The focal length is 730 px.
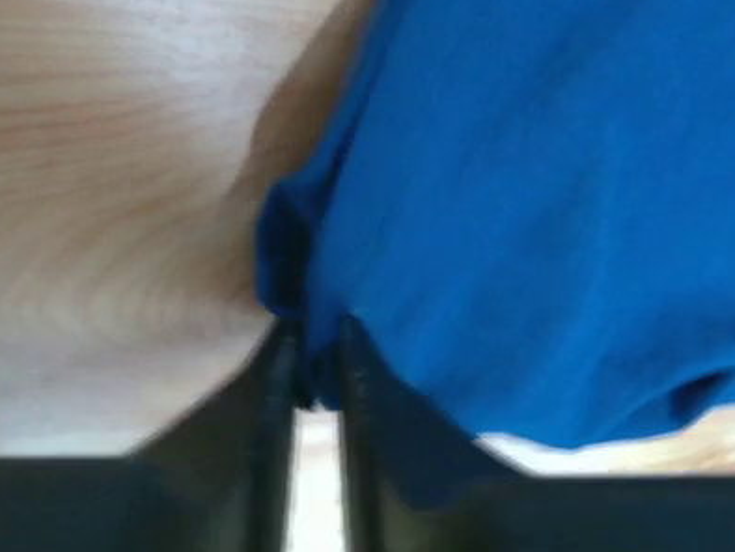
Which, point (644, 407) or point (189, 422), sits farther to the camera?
point (644, 407)

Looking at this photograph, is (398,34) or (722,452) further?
(722,452)

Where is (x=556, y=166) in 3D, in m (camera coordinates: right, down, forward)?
(0.043, -0.025, 0.169)

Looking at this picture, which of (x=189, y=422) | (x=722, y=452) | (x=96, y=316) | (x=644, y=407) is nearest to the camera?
(x=189, y=422)

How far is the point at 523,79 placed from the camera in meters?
0.151

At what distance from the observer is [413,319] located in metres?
0.173

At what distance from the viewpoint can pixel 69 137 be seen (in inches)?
4.25

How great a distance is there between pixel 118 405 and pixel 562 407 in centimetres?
13.8

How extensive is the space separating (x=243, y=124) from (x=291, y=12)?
0.067 feet

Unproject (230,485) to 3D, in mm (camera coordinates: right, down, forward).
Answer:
(-13, 19, 67)

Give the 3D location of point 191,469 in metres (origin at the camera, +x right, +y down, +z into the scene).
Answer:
(-0.018, 0.020, 0.075)

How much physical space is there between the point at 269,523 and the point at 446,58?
3.56 inches

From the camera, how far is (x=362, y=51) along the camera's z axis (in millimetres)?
127

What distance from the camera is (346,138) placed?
135mm

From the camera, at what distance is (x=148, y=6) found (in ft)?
0.339

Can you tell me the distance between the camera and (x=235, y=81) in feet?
0.386

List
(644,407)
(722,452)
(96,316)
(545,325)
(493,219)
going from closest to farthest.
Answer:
(96,316) → (493,219) → (545,325) → (644,407) → (722,452)

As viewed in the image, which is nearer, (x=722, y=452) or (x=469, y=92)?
(x=469, y=92)

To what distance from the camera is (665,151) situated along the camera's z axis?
7.48 inches

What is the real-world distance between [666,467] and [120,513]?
0.332m

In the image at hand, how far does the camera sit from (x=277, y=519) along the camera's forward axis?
9.8 cm

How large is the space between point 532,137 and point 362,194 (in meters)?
0.044

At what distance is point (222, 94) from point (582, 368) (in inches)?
5.89
